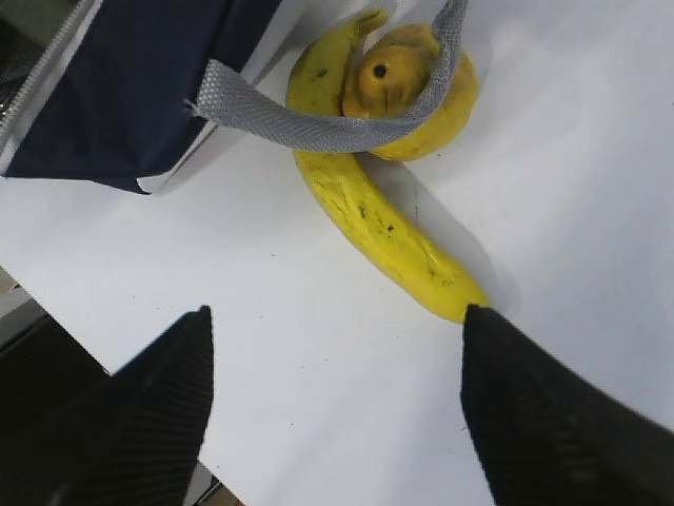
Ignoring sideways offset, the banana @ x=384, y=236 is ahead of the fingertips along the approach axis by 6 in.
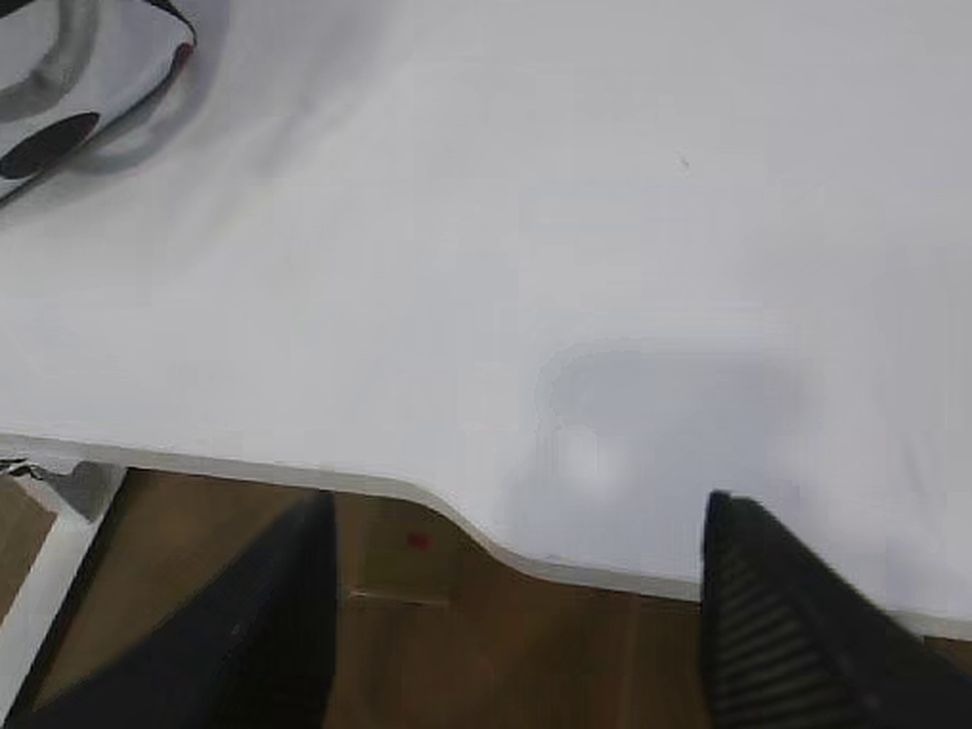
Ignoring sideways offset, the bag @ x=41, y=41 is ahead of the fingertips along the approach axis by 13 in.
